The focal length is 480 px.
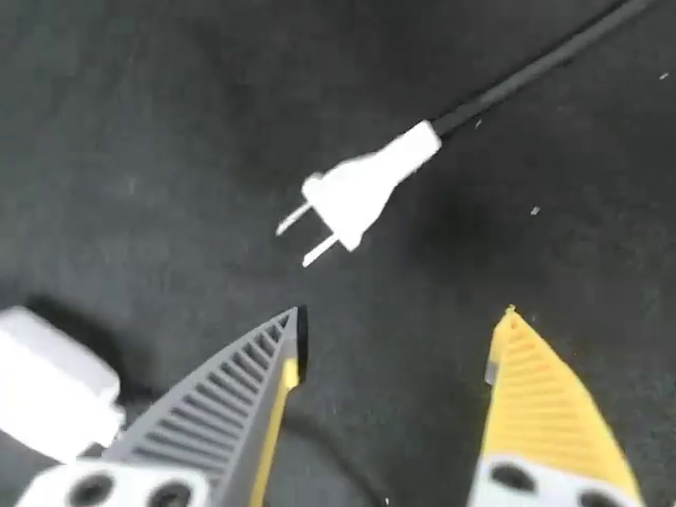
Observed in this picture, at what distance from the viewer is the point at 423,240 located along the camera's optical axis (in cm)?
15.5

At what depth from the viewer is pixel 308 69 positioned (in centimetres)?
14.8

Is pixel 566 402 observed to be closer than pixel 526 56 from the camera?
Yes

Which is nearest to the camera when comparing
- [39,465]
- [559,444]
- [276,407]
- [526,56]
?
[559,444]

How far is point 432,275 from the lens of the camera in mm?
158

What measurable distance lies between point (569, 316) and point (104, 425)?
160 millimetres

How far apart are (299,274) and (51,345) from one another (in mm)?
88

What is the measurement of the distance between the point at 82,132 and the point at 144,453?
11.9 cm

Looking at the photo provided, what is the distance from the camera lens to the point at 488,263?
155 millimetres

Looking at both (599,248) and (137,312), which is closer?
(599,248)

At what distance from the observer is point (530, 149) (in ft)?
0.48

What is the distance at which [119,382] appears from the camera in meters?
0.18

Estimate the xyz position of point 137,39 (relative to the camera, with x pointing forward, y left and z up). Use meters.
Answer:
(0.151, 0.059, 0.066)

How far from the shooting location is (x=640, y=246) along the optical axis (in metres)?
0.15

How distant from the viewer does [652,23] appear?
0.14 meters

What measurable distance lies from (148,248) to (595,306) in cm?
14.9

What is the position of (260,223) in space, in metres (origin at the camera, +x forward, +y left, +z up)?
(0.160, 0.022, 0.008)
